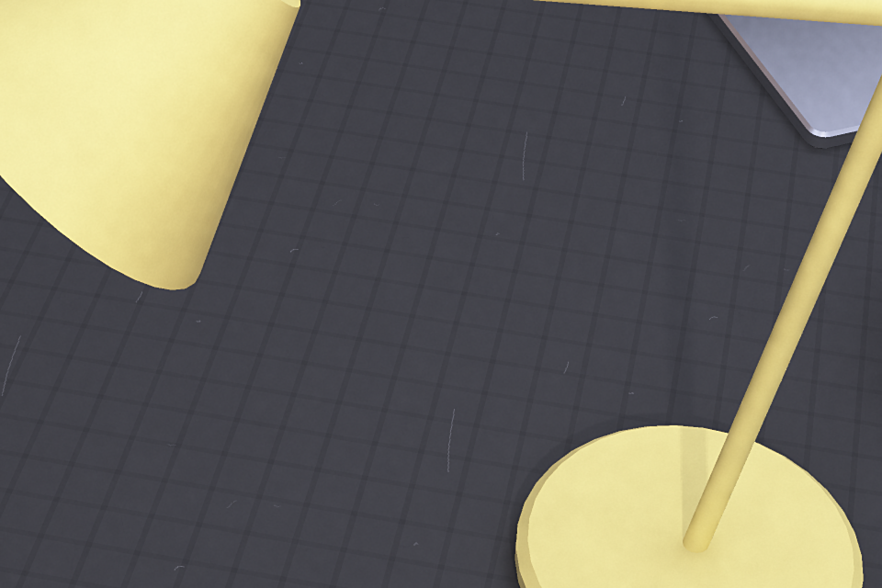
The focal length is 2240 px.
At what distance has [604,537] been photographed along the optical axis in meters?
1.017

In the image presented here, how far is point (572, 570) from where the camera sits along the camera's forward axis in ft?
3.287

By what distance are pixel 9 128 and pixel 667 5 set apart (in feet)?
0.786

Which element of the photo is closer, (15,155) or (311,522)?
(15,155)

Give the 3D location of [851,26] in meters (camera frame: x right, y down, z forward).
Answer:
(0.243, -0.159, 1.324)

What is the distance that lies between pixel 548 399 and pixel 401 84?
0.855 ft

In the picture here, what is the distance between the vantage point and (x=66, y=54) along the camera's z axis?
68.7 centimetres

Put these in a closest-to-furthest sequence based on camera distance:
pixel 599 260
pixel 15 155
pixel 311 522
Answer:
1. pixel 15 155
2. pixel 311 522
3. pixel 599 260

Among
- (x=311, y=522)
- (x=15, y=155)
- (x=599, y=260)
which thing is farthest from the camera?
(x=599, y=260)

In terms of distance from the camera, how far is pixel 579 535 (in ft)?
3.337

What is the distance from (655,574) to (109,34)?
0.424 m

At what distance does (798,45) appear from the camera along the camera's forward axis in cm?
130.8

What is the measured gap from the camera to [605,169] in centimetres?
123.6

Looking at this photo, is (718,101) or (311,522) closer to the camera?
(311,522)

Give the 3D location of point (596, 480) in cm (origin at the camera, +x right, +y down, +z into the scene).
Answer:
(7.3, 8.7, 104.2)

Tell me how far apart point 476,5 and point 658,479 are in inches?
15.93

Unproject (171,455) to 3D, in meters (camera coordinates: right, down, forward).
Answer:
(-0.129, 0.077, 1.067)

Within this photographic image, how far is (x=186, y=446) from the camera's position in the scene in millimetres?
1071

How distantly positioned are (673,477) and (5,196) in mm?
400

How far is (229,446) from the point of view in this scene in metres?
1.073

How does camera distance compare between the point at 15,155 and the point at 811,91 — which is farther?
the point at 811,91

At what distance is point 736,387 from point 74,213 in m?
0.508

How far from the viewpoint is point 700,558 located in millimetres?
1010
